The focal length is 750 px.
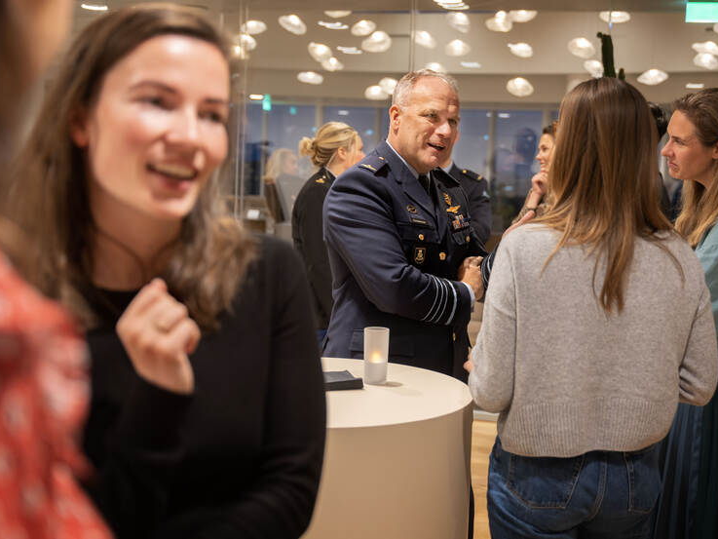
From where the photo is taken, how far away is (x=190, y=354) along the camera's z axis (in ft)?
3.16

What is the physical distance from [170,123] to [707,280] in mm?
1942

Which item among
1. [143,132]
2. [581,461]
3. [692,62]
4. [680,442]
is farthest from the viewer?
[692,62]

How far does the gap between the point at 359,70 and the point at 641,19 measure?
1931 millimetres

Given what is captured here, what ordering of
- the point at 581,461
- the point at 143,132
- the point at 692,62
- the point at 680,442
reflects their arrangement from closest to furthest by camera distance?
the point at 143,132 → the point at 581,461 → the point at 680,442 → the point at 692,62

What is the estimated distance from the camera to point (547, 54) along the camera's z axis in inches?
201

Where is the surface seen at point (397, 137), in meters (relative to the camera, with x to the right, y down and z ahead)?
(0.13, -0.44, 2.50)

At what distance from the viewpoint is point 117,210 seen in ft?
3.24

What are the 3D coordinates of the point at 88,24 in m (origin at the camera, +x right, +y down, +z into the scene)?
(-0.35, -0.32, 0.97)

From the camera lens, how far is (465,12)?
516 centimetres

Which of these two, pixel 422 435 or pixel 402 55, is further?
pixel 402 55

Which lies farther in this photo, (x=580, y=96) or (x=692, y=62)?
(x=692, y=62)

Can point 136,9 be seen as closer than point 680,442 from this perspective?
Yes

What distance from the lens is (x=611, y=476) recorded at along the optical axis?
1532 mm

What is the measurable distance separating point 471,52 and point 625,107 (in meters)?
3.82

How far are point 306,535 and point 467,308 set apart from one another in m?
0.98

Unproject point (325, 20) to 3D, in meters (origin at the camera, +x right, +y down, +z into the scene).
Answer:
(-0.24, -1.80, 5.41)

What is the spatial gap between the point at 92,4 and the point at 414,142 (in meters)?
3.50

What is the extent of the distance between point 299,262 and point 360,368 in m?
1.14

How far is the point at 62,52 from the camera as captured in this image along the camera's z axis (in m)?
0.98

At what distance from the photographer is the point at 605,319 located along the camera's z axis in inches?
59.2

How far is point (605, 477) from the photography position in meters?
1.53

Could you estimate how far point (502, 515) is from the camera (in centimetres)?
162
